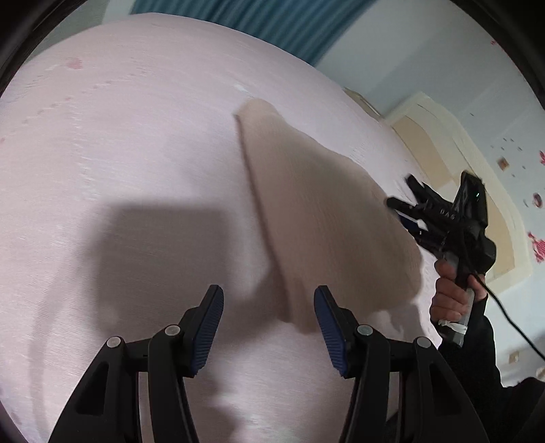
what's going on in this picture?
a wide-angle view shows black gripper fingers over a pale pink sheet with a beige cloth on it, while a hand on the right holds a black gripper-like device.
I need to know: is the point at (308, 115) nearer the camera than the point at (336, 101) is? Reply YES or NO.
YES
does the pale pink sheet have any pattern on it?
yes, it has a faint, blotchy print in slightly different pinkish tones.
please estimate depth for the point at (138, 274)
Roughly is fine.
Close to 12 cm.
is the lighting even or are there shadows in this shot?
there are soft shadows, including a broad dark one on the left side of the pink fabric.
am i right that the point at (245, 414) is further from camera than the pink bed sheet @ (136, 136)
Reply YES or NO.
NO
